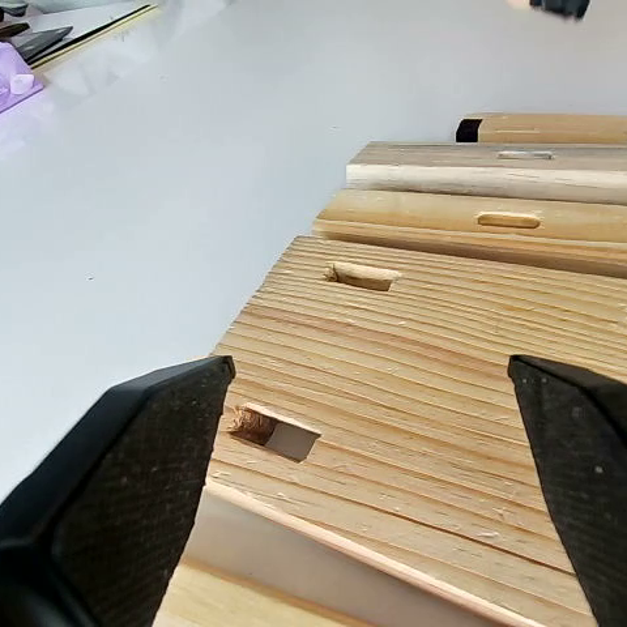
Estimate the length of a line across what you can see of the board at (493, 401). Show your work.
Actual size ≈ 13.0 cm
Edge pixels: (467, 593), (512, 265)
Size in pixels = √((512 − 467)² + (593 − 265)²) = 331 px
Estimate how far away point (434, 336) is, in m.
0.17
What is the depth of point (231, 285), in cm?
24.4
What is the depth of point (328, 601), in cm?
12.4
